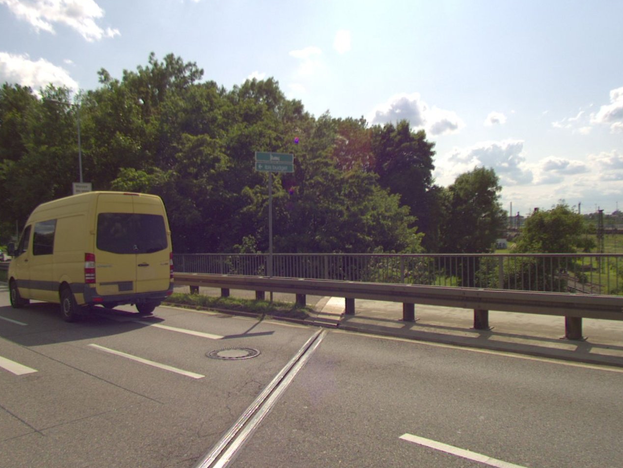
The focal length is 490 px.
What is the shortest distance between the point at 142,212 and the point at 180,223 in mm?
919

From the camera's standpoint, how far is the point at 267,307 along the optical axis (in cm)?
1088

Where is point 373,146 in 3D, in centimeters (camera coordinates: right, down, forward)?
(736, -1009, 5912)

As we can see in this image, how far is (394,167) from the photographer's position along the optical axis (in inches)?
2081

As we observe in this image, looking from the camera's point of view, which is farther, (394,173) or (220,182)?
(394,173)

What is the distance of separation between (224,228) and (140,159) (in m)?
6.22

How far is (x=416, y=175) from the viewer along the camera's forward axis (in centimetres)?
5097

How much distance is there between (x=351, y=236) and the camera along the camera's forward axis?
18.4 meters

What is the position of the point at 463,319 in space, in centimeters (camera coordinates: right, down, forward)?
(271, 150, 898)

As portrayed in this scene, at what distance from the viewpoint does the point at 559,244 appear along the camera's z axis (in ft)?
117

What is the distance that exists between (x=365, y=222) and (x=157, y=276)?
395 inches

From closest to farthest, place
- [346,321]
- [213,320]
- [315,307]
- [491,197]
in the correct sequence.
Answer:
[346,321] → [213,320] → [315,307] → [491,197]

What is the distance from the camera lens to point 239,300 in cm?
1294

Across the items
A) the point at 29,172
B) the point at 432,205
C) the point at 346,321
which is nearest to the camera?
the point at 346,321

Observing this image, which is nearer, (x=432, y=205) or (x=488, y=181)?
(x=432, y=205)

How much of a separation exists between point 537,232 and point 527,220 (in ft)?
4.76

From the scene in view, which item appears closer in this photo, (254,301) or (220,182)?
(254,301)

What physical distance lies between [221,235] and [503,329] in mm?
14419

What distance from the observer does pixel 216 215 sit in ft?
74.1

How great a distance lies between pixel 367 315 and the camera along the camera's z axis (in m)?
9.81

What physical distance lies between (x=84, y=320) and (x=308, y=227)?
12388mm

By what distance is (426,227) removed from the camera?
167 ft

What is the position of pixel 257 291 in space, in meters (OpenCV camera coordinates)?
(-1.23, 1.27, 11.16)
